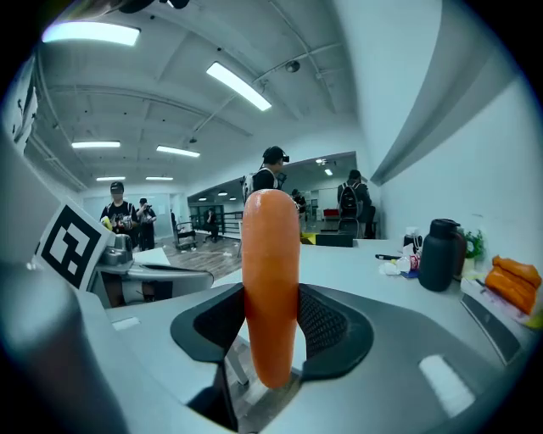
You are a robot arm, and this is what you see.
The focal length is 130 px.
**Question:** Between the surface at column 275, row 332 and the surface at column 366, row 171, how much farther out is the latter? Tell me briefly.
**Answer:** Around 6.4 feet, I think.

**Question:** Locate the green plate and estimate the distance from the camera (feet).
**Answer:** This image doesn't seem to have a green plate in it.

**Question:** I need to know which is nearer the camera, the surface at column 361, row 203 or the carrot. Tell me briefly.
**Answer:** The carrot, I think.

